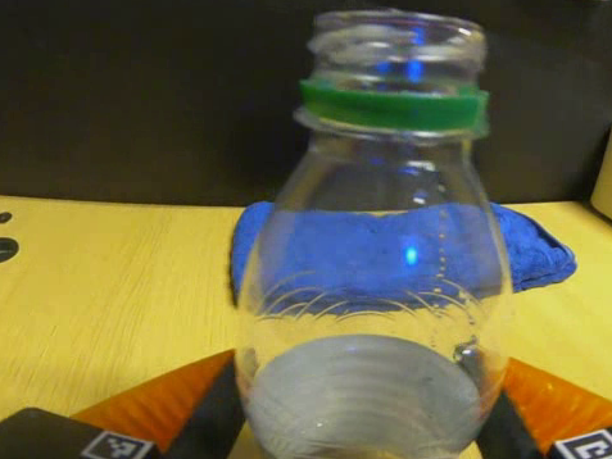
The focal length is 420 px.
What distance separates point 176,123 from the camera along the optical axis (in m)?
0.380

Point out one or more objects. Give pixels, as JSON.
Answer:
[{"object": "water bottle", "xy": [377, 289]}]

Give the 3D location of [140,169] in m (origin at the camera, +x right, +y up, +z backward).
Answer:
(-0.178, 0.066, -0.410)

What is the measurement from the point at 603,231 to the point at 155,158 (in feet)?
1.891

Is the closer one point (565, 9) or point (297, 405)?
point (297, 405)

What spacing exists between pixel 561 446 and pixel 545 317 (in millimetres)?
266

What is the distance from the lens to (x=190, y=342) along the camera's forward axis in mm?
255

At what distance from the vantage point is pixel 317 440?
92 mm

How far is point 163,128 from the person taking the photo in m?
0.383

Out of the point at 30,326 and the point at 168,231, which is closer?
the point at 30,326

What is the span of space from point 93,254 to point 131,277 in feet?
0.177

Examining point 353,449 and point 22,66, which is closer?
point 353,449

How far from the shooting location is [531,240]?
39.0 centimetres

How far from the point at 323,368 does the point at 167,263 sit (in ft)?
0.898

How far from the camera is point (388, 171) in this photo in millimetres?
81

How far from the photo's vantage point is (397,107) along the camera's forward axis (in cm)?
7.4

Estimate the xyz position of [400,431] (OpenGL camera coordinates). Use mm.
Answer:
(21, -58, -89)

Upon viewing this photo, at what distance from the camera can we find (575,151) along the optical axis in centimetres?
47.5
